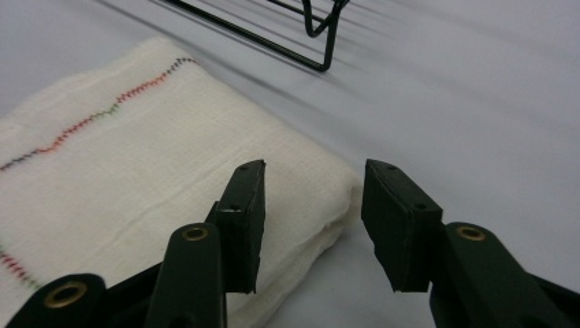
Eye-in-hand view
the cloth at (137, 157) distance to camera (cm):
12.8
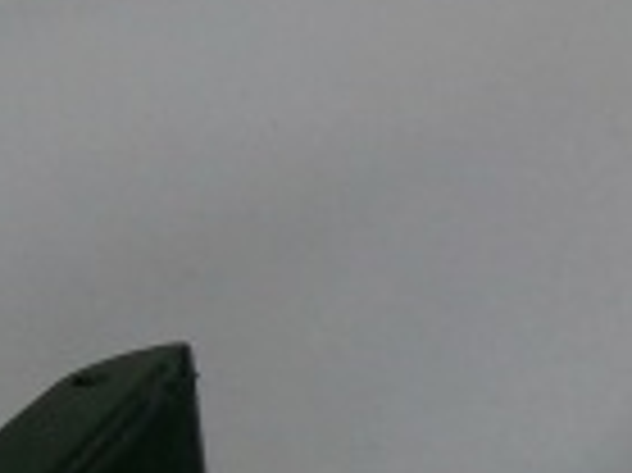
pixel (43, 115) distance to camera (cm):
18.5
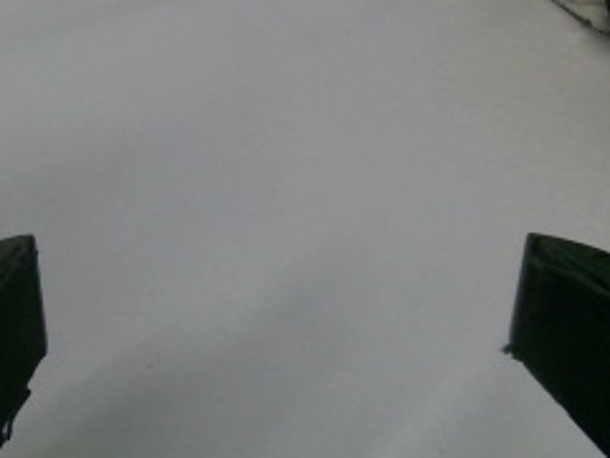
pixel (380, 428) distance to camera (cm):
13.3
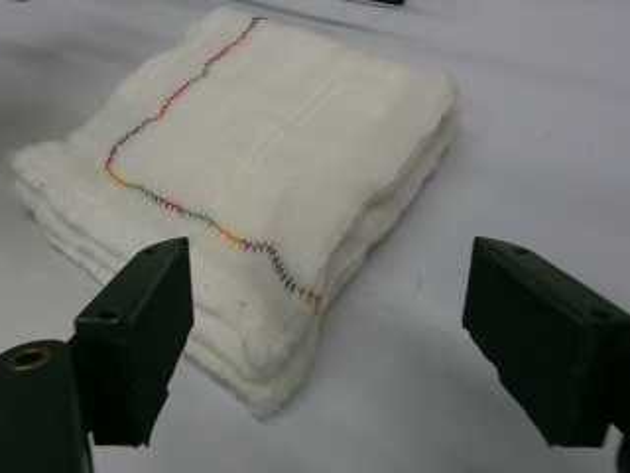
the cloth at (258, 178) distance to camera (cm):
14.9
